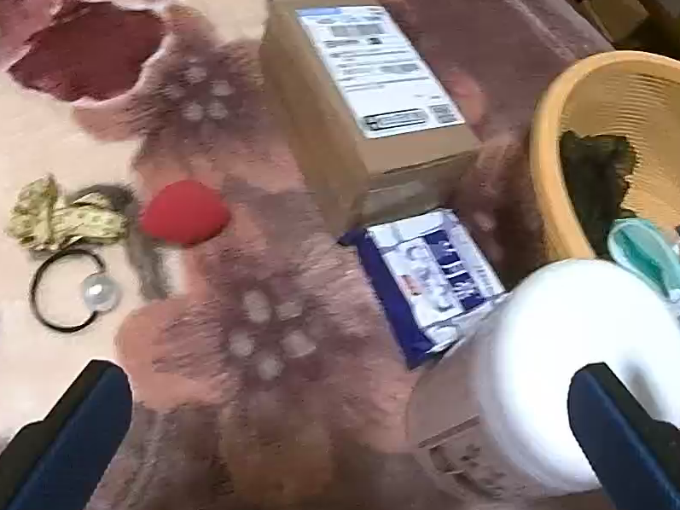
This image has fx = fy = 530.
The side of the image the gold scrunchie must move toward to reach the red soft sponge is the right.
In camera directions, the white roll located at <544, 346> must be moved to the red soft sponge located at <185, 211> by 6.8 inches left, 2.1 inches up and 4.5 inches forward.
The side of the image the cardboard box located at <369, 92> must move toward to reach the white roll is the right.
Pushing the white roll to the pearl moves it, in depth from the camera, farther
